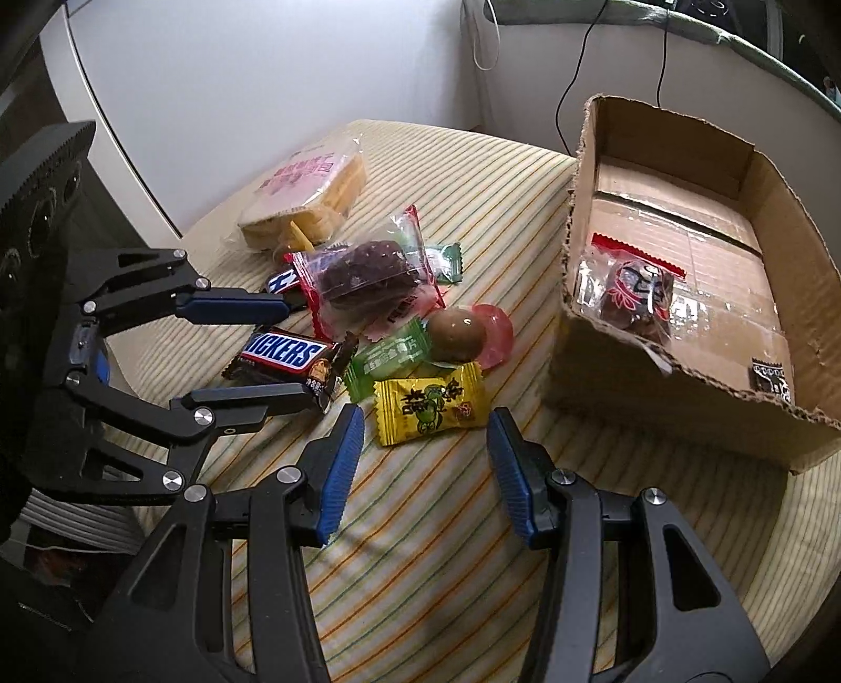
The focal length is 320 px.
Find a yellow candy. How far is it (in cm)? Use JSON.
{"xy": [413, 409], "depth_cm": 13.1}
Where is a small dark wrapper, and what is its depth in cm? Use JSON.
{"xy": [273, 356], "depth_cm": 14.1}
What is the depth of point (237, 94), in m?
0.274
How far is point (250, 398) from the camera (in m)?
0.113
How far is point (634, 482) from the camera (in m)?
0.101
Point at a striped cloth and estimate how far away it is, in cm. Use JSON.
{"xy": [424, 587], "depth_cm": 9.4}
